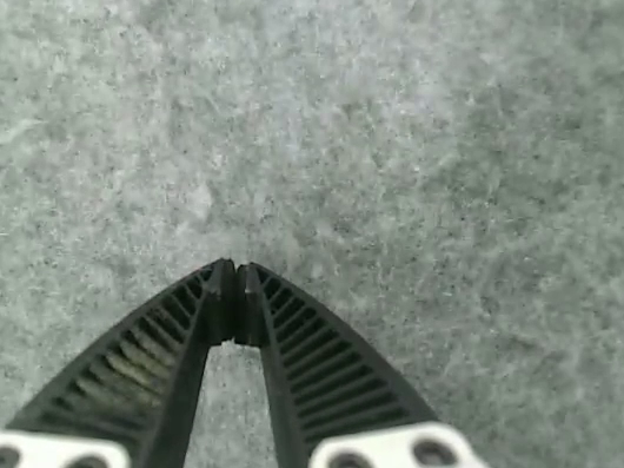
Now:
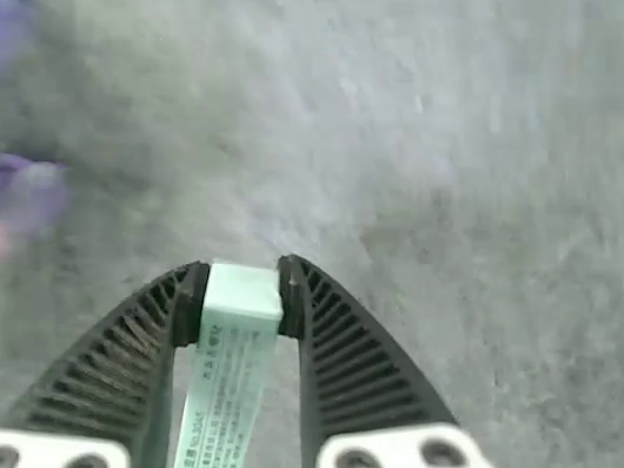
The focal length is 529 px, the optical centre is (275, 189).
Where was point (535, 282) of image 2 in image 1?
[384, 7]
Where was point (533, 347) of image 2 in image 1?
[403, 93]
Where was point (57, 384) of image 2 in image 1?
on the gripper
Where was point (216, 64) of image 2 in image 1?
out of view
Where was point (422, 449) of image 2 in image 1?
on the gripper
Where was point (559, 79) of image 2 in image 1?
out of view
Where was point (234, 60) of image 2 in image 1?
out of view
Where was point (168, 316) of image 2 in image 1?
on the gripper
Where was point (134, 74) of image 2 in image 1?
out of view
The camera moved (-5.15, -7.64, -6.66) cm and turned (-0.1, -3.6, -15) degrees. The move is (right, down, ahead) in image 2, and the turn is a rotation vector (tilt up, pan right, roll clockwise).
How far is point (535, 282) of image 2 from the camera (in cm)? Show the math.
In image 1: (384, 7)
Lens distortion: small
Corrected for the turn = (384, 7) rotated by (0.1, 3.6, 15) degrees = (464, 42)
Shift in y = 42 - 282 = -240 px
Pixels from centre = 42 - 189 = -147 px
Depth = (focal length · move down - pixels from centre · move ahead) / shift = (529 · (-7.64) - (-147) · (-6.66)) / (-240) = (-4041.56 - 979.02) / (-240) = -5020.58 / (-240) = 20.9 cm
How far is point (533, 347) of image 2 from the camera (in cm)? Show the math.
In image 1: (403, 93)
Lens distortion: small
Corrected for the turn = (403, 93) rotated by (0.1, 3.6, 15) degrees = (460, 132)
Shift in y = 132 - 347 = -215 px
Pixels from centre = 132 - 189 = -57 px
Depth = (focal length · move down - pixels from centre · move ahead) / shift = (529 · (-7.64) - (-57) · (-6.66)) / (-215) = (-4041.56 - 379.62) / (-215) = -4421.18 / (-215) = 20.6 cm
